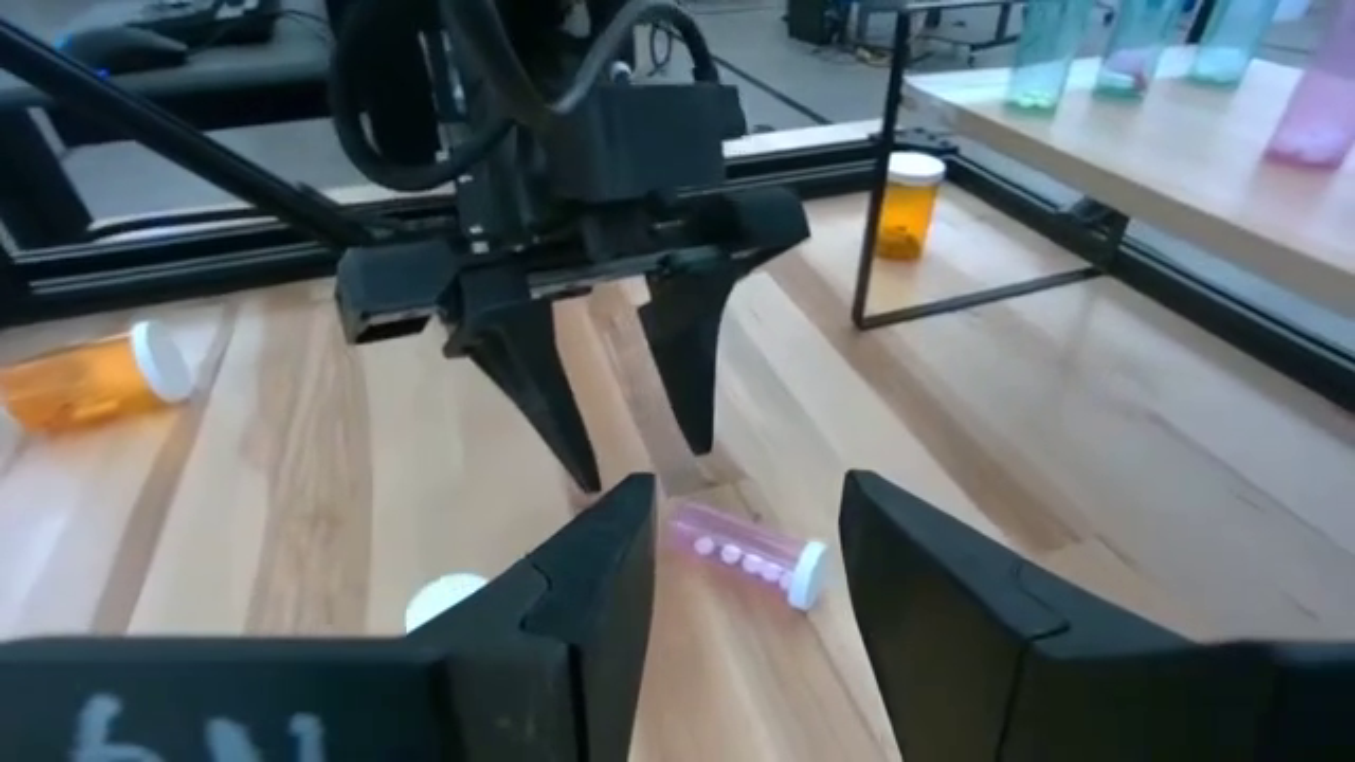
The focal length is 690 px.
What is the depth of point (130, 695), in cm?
3.6
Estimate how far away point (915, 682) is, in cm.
7.8
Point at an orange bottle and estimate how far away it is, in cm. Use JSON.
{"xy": [100, 379], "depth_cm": 35.4}
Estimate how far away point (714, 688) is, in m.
0.246
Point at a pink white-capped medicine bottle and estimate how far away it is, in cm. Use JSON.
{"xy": [784, 561], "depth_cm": 28.4}
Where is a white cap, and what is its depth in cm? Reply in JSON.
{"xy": [161, 367], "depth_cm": 36.5}
